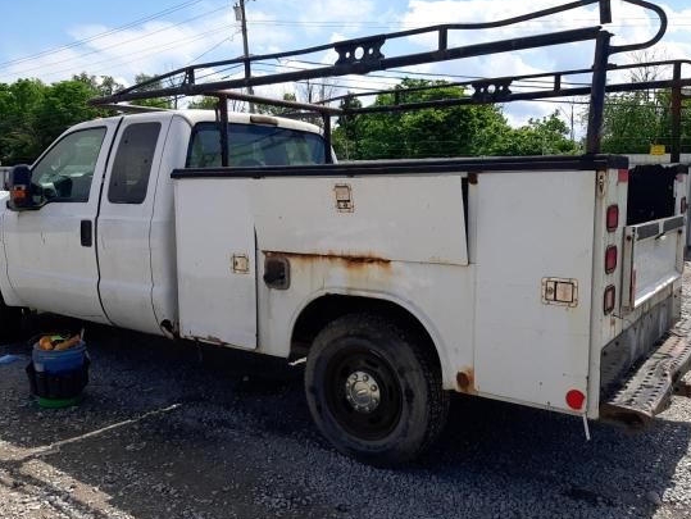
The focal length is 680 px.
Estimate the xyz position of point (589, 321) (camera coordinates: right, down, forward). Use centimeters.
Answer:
(112, 28, 313)

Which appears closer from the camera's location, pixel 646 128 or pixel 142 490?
pixel 142 490

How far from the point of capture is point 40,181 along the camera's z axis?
19.4 feet

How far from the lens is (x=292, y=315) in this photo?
13.7 feet

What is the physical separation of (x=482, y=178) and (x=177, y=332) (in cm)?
263

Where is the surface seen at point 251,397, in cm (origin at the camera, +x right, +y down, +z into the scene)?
(-72, 107, 526)

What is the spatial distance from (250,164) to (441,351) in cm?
251

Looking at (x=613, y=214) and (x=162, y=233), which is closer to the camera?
(x=613, y=214)

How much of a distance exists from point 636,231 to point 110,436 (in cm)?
352

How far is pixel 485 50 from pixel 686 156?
40.0ft

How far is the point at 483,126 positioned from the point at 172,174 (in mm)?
20360

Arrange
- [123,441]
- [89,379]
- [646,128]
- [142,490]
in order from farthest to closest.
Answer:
1. [646,128]
2. [89,379]
3. [123,441]
4. [142,490]

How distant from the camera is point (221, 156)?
5106 millimetres

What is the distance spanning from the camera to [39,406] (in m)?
5.08

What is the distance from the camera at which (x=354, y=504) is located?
3603 millimetres

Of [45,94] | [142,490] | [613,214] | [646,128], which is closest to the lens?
[613,214]

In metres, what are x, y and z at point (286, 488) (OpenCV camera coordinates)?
(-0.33, 1.28, 3.78)

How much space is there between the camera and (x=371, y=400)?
396 cm

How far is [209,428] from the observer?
466cm

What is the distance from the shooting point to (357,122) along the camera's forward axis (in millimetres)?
7273

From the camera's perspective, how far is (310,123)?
6.25 m

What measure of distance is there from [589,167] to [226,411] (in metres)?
3.16

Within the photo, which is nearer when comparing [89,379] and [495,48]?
[495,48]
